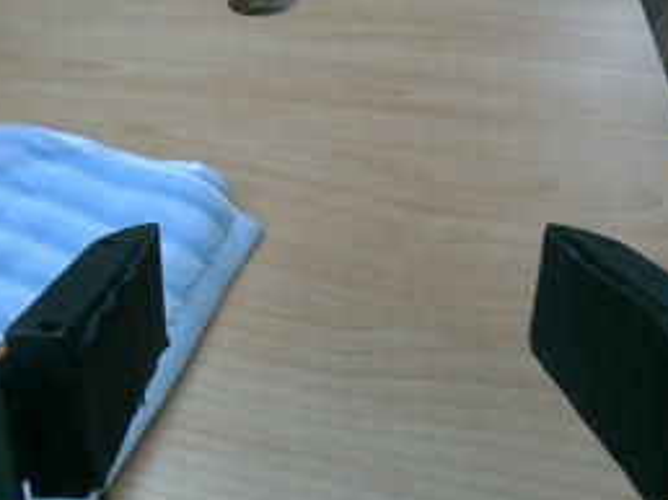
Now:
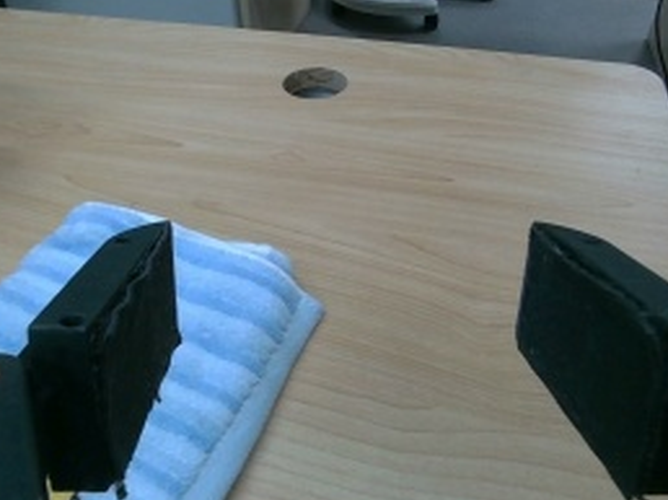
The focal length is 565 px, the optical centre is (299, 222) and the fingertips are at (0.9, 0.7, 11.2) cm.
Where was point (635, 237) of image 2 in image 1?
[604, 144]
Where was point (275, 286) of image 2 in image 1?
[206, 204]
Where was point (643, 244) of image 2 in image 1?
[612, 151]
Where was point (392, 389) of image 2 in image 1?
[335, 311]
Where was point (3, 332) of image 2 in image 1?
out of view
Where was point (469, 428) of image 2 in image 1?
[420, 348]
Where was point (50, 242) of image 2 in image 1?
out of view
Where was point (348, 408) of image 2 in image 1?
[286, 332]
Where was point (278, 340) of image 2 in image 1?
[207, 262]
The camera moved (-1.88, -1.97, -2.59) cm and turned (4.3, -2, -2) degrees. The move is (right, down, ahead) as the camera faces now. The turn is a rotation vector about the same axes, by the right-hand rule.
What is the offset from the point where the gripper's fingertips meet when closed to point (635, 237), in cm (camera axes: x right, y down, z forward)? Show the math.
Same point in image 1: (604, 144)
Lens distortion: small
With the camera's turn undone = (604, 144) rotated by (-4.3, 2, 2) degrees = (630, 197)
Shift in y = 197 − 237 = -40 px
Pixels from centre = 197 − 222 = -25 px
Depth = (focal length × move down − pixels from centre × move ahead) ÷ shift = (565 × (-1.97) − (-25) × (-2.59)) ÷ (-40) = (-1113.05 − 64.75) ÷ (-40) = -1177.8 ÷ (-40) = 29.4 cm
Right of the camera = (x − centre x) × depth ÷ focal length = (635 − 299) × 29.4 ÷ 565 = 17.5 cm
Down from the camera = (y − centre y) × depth ÷ focal length = (237 − 222) × 29.4 ÷ 565 = 0.8 cm
Offset = (right, down, depth) − fingertips = (17.5, 0.8, 29.4) − (0.9, 0.7, 11.2) = (16.6, 0.1, 18.2) cm
If I closed now, would that point be between the fingertips? no
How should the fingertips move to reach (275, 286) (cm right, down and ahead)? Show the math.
Same point in image 1: (206, 204)
Lens distortion: small
With the camera's turn undone = (206, 204) rotated by (-4.3, 2, 2) degrees = (226, 244)
Shift in x = 226 − 275 = -49 px
Pixels from centre = 226 − 299 = -73 px
Depth = (focal length × move right − pixels from centre × move ahead) ÷ shift = (565 × (-1.88) − (-73) × (-2.59)) ÷ (-49) = (-1062.2 − 189.07) ÷ (-49) = -1251.27 ÷ (-49) = 25.5 cm
Right of the camera = (x − centre x) × depth ÷ focal length = (275 − 299) × 25.5 ÷ 565 = -1.1 cm
Down from the camera = (y − centre y) × depth ÷ focal length = (286 − 222) × 25.5 ÷ 565 = 2.9 cm
Offset = (right, down, depth) − fingertips = (-1.1, 2.9, 25.5) − (0.9, 0.7, 11.2) = (-2.0, 2.2, 14.3) cm
If I closed now, would that point be between the fingertips? no
